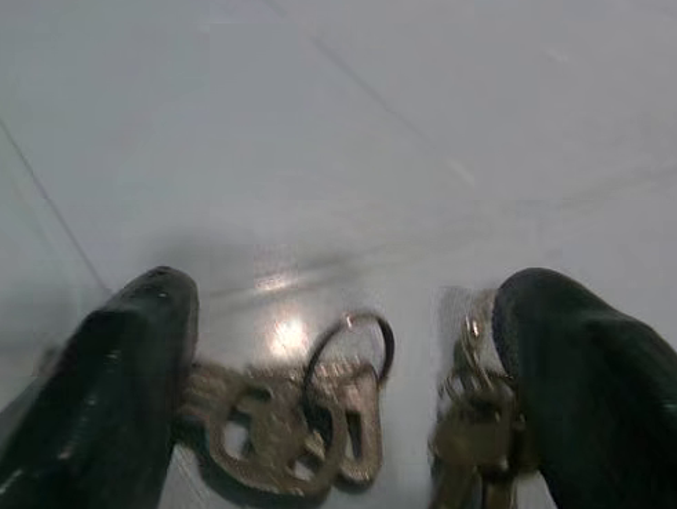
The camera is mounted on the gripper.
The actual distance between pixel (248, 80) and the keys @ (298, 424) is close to 114 millimeters.
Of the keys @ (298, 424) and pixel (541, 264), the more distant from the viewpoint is pixel (541, 264).
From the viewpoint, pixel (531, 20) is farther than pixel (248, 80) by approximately 97 millimeters.
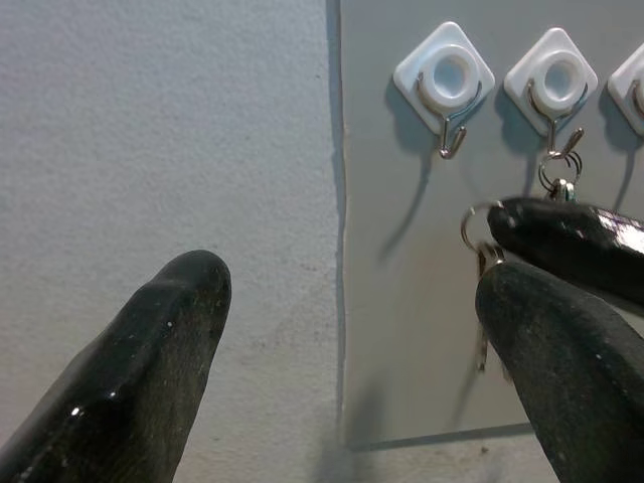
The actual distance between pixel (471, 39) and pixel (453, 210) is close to 85 millimeters.
